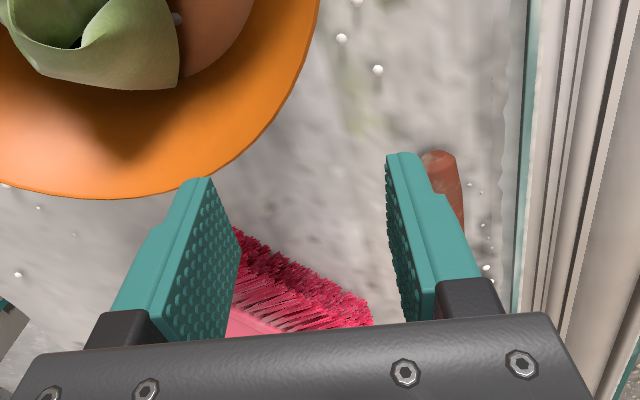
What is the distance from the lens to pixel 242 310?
1.005ft

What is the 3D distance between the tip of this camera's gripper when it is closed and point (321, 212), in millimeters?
152

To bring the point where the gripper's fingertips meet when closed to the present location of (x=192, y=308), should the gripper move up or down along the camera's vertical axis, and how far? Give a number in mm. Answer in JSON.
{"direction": "down", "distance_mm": 26}

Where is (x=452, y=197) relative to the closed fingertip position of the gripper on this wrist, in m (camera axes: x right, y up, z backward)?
(0.095, 0.004, -0.121)

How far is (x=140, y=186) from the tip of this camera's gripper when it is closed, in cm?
8.9

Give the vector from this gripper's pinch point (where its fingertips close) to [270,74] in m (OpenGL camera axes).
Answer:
(-0.016, 0.056, -0.025)

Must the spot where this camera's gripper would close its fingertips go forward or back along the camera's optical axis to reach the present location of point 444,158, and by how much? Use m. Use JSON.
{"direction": "forward", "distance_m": 0.107}

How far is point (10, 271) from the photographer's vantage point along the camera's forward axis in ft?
1.03

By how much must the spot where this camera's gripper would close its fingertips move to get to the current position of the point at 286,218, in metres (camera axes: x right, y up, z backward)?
(-0.021, -0.012, -0.154)

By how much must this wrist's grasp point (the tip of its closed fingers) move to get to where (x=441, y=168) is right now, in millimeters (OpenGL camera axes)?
(83, 23, -107)

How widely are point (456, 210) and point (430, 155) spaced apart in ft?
0.15

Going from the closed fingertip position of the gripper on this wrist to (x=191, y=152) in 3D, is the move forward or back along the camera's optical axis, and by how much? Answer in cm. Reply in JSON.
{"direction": "forward", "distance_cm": 4.4}

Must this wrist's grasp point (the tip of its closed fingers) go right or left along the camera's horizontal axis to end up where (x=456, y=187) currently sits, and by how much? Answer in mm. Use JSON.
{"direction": "right", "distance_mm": 97}

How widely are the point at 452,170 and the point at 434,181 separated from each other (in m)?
0.01

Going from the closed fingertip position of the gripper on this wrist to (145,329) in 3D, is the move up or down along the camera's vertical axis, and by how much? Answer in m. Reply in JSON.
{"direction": "down", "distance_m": 0.026}

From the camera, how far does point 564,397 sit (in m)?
0.05

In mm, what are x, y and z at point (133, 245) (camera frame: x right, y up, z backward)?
(-151, -37, -299)

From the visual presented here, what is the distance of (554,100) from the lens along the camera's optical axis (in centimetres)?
22.4

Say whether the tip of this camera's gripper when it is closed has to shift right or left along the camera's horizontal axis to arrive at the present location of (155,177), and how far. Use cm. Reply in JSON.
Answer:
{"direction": "left", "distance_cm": 7.2}
